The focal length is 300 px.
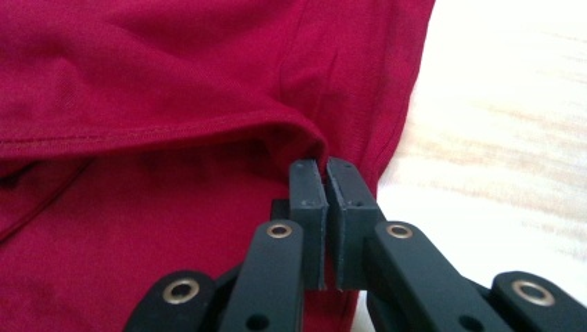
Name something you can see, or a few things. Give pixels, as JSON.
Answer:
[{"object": "garment", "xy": [137, 68]}]

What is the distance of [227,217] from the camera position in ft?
0.385

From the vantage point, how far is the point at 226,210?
0.390 feet

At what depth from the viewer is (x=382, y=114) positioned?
0.386 ft

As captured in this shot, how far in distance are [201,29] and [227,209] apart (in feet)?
0.303

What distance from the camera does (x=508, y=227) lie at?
12.8 centimetres

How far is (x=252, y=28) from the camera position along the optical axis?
156 millimetres

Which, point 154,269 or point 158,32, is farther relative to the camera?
point 158,32

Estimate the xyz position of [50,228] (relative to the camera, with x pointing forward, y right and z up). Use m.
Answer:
(0.119, -0.097, -0.025)

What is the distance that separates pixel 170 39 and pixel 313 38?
70 millimetres

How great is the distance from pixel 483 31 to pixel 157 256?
0.645 feet

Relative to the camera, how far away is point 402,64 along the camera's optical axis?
131mm

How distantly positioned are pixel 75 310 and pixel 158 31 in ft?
0.407

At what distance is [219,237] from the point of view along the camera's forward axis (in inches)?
4.41

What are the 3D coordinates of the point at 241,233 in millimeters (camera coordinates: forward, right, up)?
(113, -19, -25)

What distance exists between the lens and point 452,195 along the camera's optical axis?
136mm
